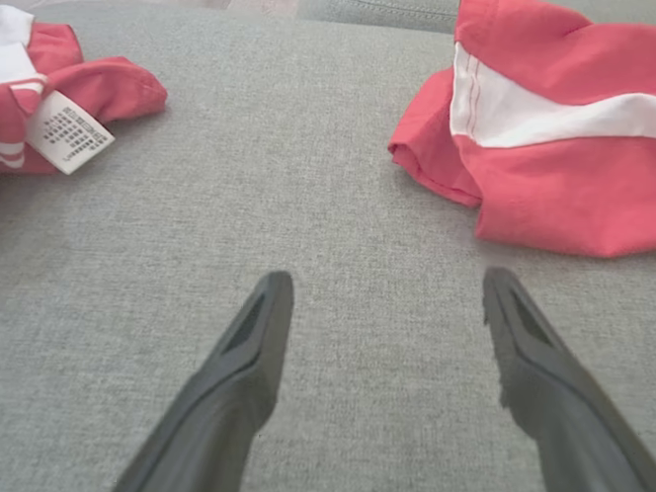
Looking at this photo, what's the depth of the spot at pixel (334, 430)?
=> 14.6 centimetres
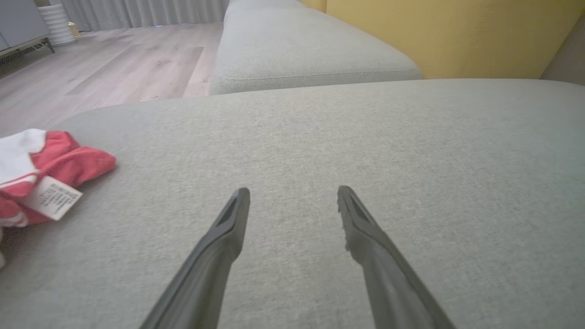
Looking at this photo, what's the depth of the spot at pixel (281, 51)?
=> 55.9 centimetres
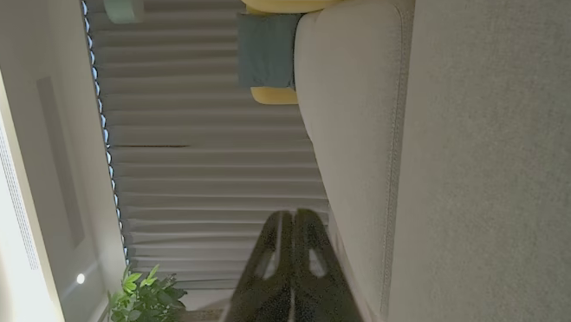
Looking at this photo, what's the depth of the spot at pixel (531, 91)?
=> 19.2 centimetres
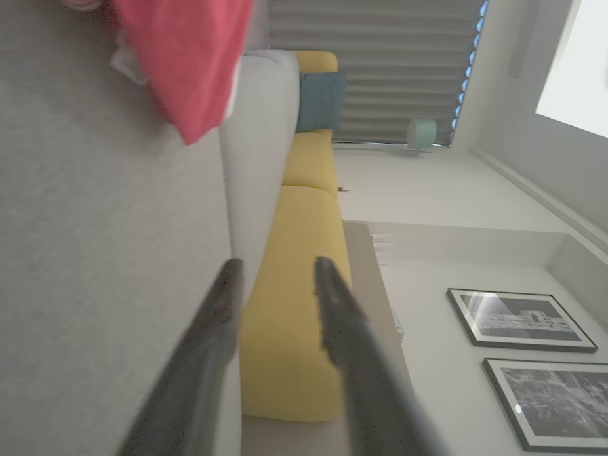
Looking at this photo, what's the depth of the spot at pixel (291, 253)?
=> 117.5 centimetres
